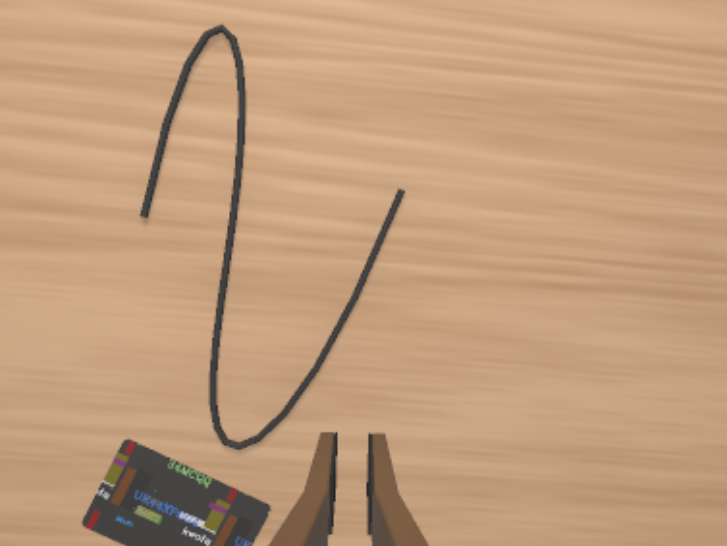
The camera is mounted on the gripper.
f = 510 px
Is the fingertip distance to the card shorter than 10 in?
Yes.
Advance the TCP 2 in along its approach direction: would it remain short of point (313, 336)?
Yes.
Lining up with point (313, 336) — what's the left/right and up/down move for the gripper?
0.9 in left, then 0.2 in up.
